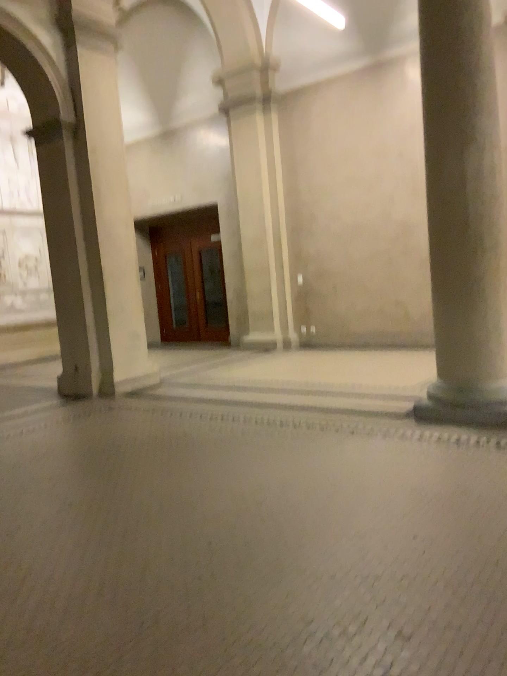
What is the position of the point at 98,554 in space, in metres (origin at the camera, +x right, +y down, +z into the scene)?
(-0.68, 0.98, 2.47)

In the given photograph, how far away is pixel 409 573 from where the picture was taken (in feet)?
6.92

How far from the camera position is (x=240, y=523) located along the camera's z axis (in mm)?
2670

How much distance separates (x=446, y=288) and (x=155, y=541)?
9.12ft

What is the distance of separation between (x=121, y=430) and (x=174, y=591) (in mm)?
2652

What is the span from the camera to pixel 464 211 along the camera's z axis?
13.3 feet

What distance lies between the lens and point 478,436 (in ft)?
12.2

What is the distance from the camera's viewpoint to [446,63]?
13.1 feet

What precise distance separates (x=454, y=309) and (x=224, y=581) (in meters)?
2.79

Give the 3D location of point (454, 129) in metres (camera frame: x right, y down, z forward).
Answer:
(1.45, -1.44, 4.03)

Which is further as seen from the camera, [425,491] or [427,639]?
[425,491]

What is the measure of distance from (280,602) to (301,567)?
256 millimetres

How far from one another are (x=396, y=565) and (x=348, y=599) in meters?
0.30

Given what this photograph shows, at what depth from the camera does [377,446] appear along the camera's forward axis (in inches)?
146

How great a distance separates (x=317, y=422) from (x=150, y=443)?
1.30 meters

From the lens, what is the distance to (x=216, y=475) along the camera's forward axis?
337 centimetres

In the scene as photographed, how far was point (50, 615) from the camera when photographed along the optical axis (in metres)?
2.03

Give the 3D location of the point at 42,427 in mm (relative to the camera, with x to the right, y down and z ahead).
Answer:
(-1846, 854, 4949)

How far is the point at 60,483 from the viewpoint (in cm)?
349
